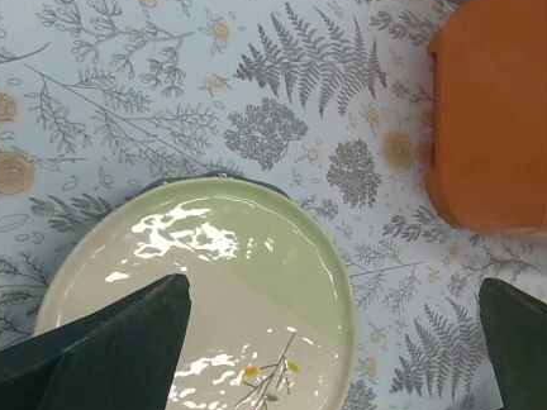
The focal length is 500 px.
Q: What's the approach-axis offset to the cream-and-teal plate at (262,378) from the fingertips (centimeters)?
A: Along the tool axis, the cream-and-teal plate at (262,378) sits beyond the tool tip by 5.3 centimeters.
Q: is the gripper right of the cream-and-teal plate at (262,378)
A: yep
